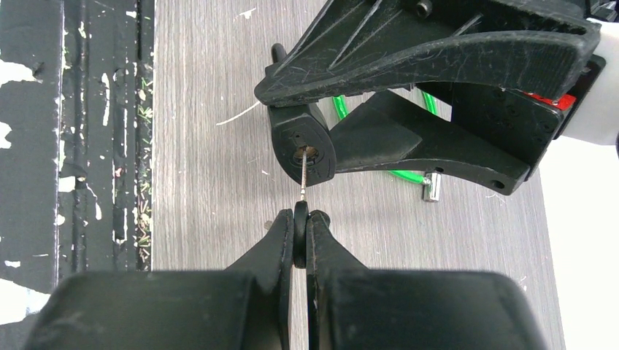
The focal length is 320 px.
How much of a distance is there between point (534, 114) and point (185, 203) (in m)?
0.286

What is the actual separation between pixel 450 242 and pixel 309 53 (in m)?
0.428

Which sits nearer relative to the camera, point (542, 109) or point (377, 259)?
point (542, 109)

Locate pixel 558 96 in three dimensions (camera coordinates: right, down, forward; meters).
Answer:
(0.084, -0.027, 0.104)

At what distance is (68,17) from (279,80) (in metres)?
0.269

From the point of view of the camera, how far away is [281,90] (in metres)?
0.140

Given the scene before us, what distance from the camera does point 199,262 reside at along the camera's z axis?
311 millimetres

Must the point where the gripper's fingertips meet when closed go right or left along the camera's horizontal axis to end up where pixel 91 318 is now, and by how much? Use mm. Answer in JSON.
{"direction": "left", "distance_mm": 18}

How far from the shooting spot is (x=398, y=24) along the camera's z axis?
0.135 meters

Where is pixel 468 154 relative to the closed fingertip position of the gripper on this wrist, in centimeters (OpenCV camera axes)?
(9.1, -3.1, 2.0)

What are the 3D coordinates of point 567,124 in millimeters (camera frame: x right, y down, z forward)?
(117, -24, 139)

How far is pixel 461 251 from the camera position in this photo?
0.489 metres

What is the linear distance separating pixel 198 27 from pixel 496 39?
12.72 inches

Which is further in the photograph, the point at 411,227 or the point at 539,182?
the point at 539,182

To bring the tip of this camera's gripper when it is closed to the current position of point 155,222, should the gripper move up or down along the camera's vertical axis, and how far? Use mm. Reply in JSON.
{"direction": "down", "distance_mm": 24}

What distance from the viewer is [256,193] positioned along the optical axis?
347mm

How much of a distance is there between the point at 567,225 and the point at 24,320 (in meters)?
0.813

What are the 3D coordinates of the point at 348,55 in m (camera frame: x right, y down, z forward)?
(0.019, -0.054, 0.136)

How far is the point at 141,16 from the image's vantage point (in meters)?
0.316

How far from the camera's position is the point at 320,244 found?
0.322ft

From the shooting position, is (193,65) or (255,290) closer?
(255,290)

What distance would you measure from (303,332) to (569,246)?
57.5cm

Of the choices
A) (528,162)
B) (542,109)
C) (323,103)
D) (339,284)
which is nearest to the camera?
(339,284)

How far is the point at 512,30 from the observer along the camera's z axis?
4.22 inches

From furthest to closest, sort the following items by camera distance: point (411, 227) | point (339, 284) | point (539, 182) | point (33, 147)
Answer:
point (539, 182) → point (411, 227) → point (33, 147) → point (339, 284)

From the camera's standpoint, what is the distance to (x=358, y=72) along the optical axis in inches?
4.96

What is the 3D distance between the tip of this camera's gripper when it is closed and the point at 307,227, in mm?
31
